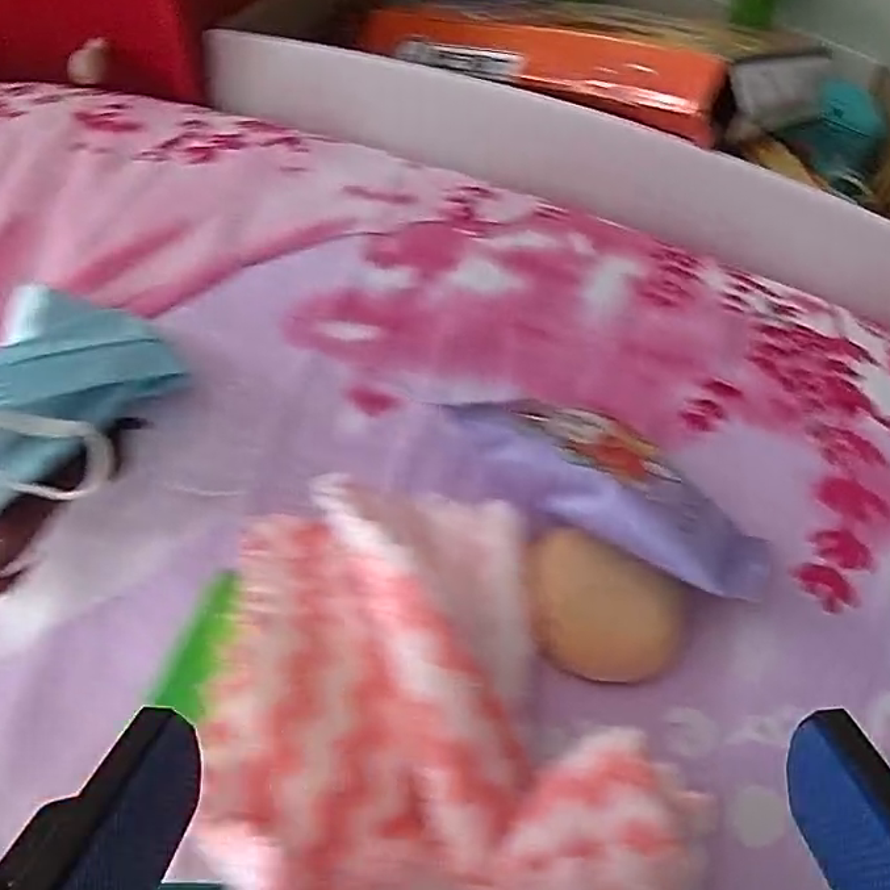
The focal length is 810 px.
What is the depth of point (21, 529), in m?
0.222
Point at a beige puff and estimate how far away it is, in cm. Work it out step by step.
Position in the image: (611, 618)
Edges: (527, 577), (678, 653)
Apparent span = sqrt((678 - 527)^2 + (653 - 577)^2) = 169 px
Physical span ≈ 5.0 cm
Distance from the camera = focal length * physical span / apparent span = 810 * 5.0 / 169 = 24.0 cm
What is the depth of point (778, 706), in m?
0.231
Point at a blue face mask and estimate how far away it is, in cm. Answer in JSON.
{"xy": [71, 370], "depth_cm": 22.2}
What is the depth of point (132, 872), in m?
0.078
